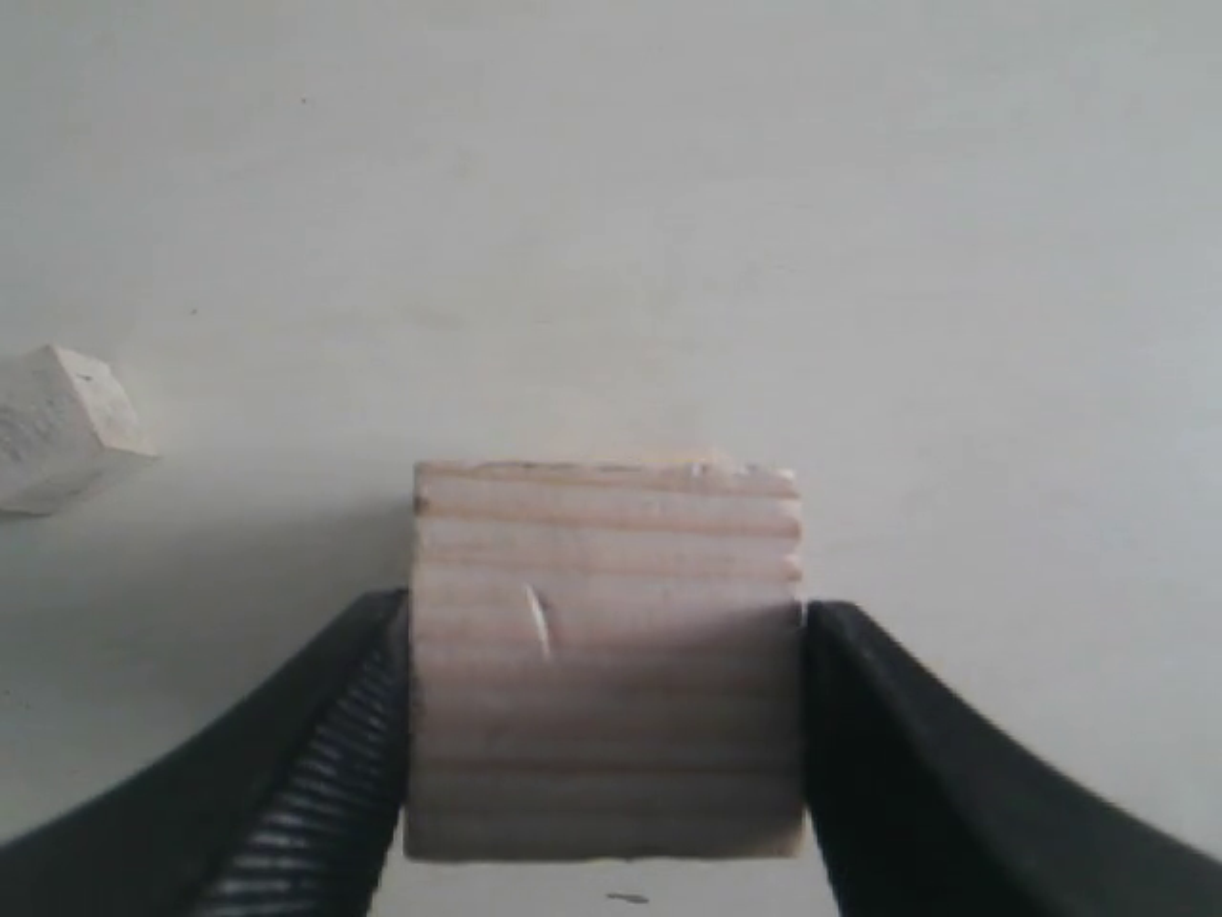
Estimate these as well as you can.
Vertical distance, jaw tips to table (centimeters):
21.4
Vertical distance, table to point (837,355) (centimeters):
0.0
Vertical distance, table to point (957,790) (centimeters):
26.0
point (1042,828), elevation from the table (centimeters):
26.5
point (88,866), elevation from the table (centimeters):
26.8
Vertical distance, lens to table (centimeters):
33.6
